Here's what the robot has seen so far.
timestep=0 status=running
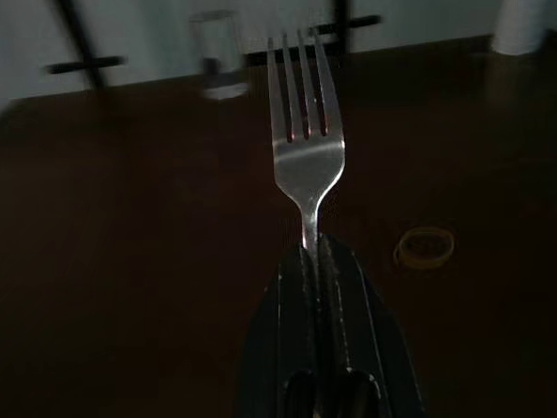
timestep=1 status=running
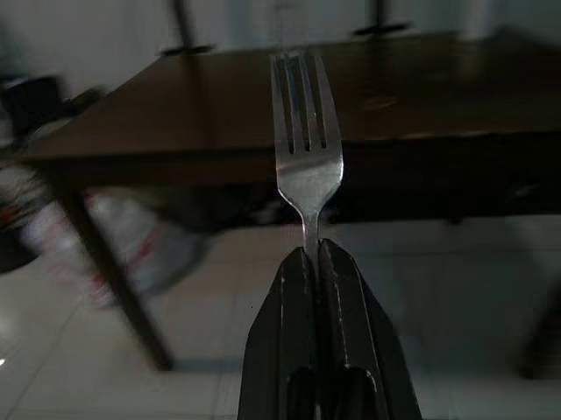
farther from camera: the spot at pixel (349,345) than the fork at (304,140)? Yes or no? No.
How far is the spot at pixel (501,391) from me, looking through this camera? ~83.3 cm.
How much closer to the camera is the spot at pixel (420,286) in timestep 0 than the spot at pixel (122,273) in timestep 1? 53.3 cm.
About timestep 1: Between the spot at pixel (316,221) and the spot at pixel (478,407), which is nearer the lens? The spot at pixel (316,221).
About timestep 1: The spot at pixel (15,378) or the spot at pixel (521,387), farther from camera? The spot at pixel (15,378).
